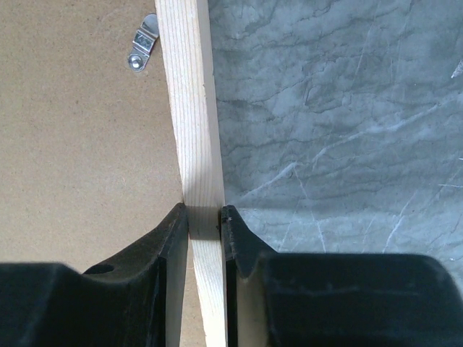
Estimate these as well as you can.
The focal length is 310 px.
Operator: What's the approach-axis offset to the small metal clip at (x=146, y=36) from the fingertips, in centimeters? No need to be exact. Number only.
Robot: 4
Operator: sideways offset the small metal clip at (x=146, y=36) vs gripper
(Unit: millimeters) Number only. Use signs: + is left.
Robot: +24
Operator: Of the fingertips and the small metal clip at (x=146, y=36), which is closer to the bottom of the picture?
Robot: the fingertips
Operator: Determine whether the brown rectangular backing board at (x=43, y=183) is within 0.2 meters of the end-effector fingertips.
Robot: yes
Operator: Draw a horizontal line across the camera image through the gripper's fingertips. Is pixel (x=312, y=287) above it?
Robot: no
